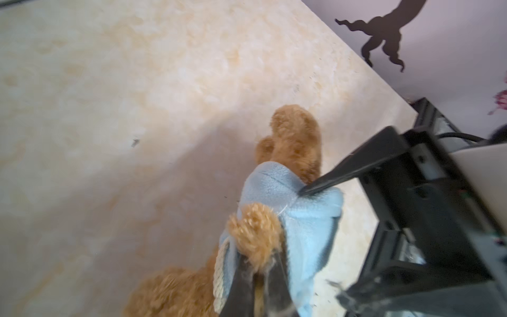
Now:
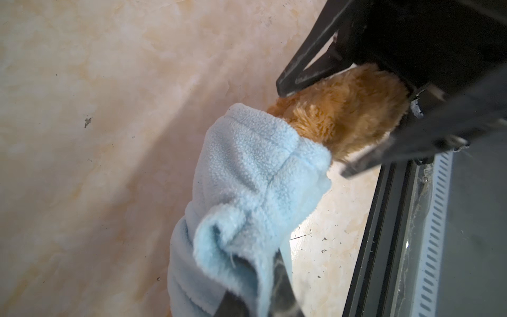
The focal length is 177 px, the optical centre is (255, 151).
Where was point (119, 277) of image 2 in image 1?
[130, 291]
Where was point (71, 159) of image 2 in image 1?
[115, 172]
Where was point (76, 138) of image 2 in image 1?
[123, 154]
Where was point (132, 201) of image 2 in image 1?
[157, 221]
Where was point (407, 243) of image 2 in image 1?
[389, 315]
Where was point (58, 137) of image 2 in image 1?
[109, 150]
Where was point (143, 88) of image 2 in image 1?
[186, 123]
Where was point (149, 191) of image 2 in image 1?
[173, 214]
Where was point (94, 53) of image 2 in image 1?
[154, 85]
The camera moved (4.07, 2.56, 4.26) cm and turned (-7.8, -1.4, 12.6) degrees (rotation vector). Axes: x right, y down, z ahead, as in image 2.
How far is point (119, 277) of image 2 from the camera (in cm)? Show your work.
Same point in image 1: (130, 291)
Lens distortion: small, but non-square pixels can throw off triangulation
Depth ≈ 19.7 cm
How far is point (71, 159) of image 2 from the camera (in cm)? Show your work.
Same point in image 1: (115, 172)
Lens distortion: small
With the camera's turn undone = (115, 172) rotated by (7.8, 1.4, -12.6) degrees = (129, 176)
Shift in x = 129 - 71 = 58 px
Pixels from centre = 129 - 255 = -126 px
Depth = (focal length · move right - pixels from centre · move ahead) / shift = (177 · 4.07 - (-126) · 4.26) / 58 = (720.39 - (-536.76)) / 58 = 1257.15 / 58 = 21.7 cm
